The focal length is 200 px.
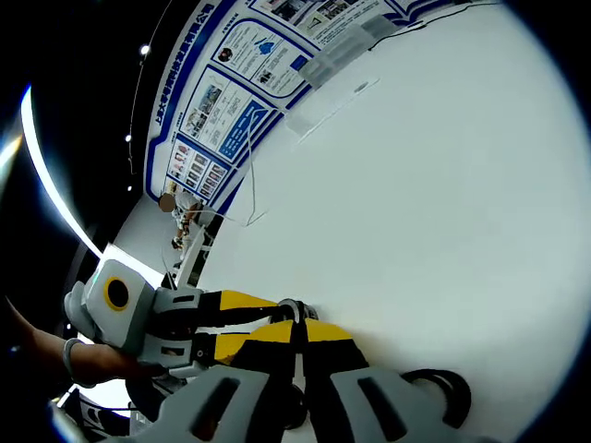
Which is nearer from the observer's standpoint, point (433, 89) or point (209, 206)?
point (433, 89)

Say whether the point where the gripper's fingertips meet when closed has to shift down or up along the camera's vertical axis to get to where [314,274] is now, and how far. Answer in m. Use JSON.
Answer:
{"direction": "up", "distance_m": 0.022}

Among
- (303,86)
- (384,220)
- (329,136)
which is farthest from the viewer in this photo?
(303,86)

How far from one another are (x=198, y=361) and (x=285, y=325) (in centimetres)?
7.9

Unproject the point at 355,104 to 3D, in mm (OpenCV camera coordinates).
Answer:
(105, -228, 299)

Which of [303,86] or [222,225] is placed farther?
[303,86]

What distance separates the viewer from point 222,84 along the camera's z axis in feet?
5.543

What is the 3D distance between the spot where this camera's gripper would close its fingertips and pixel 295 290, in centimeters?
5.0

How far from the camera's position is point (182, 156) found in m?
2.665

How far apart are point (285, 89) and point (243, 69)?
1.793 ft

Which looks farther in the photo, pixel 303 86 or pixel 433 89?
pixel 303 86

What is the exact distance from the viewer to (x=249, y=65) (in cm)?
149.9

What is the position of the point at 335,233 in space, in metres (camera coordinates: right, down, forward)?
(0.032, 0.004, 0.171)

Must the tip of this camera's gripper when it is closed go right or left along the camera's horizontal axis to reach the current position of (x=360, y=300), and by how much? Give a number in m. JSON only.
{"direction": "right", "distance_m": 0.036}

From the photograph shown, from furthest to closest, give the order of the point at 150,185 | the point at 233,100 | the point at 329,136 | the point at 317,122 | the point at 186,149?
the point at 150,185 → the point at 186,149 → the point at 233,100 → the point at 317,122 → the point at 329,136

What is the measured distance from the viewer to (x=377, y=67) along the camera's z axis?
328 mm

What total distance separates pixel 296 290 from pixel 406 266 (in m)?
0.102

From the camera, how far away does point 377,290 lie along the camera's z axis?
11.0cm

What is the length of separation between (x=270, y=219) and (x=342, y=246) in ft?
0.627

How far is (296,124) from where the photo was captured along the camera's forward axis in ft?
1.355

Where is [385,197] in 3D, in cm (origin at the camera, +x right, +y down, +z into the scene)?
(6.8, -2.4, 14.3)

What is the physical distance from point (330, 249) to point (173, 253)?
4.726m

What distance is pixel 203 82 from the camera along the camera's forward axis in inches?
64.96

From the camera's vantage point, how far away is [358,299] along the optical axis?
0.384 feet

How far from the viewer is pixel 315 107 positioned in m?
0.556

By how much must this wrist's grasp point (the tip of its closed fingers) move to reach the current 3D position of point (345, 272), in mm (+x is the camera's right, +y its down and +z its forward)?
(30, -29, 13)

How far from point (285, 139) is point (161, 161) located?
341.3 cm
